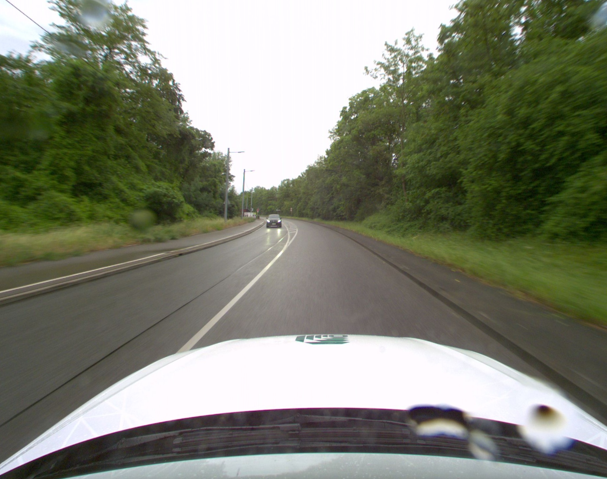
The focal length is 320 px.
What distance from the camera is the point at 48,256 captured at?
1016cm

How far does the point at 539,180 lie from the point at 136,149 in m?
28.6

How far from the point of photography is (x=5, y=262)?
9.12 meters

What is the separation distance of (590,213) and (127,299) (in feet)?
36.5

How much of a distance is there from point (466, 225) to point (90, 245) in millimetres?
16663

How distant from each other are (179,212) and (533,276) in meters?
22.3

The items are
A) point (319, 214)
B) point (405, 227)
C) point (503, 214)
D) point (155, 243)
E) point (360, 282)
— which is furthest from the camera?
point (319, 214)

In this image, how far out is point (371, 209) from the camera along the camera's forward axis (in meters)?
37.2

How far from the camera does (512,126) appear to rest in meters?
10.8

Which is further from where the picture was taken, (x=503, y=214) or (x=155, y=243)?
(x=155, y=243)

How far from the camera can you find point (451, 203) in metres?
16.2

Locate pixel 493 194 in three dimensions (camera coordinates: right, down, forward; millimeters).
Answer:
(7264, -1687, 11794)

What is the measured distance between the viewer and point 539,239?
975cm

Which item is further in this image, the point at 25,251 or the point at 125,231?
the point at 125,231

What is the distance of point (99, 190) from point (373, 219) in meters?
19.7

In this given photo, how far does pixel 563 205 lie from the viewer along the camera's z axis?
9509 mm

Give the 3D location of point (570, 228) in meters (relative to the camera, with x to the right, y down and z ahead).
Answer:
(7.69, -0.32, 8.84)

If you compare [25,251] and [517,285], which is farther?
[25,251]

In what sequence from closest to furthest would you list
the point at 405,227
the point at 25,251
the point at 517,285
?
the point at 517,285 < the point at 25,251 < the point at 405,227

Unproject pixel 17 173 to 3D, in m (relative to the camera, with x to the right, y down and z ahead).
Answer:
(-13.25, -3.07, 15.33)

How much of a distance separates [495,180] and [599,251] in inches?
192

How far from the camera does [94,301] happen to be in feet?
20.2

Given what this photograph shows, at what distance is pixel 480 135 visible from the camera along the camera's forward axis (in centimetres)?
1168
